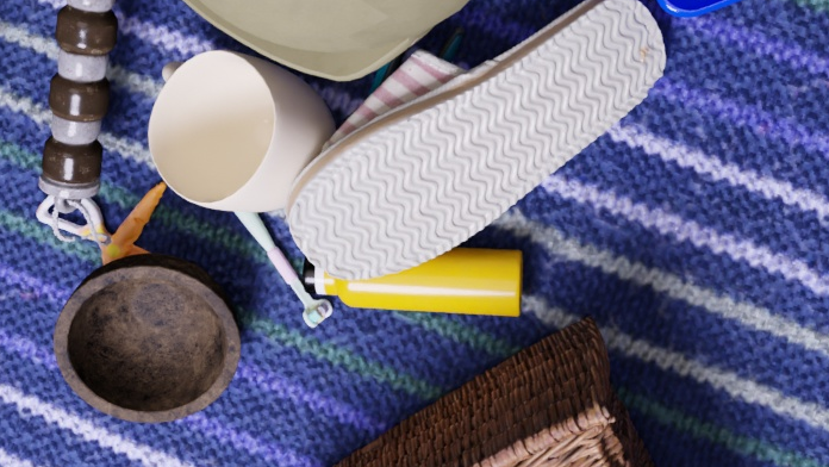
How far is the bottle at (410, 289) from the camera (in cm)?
72.4
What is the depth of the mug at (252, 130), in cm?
71.1
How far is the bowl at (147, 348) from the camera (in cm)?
74.4
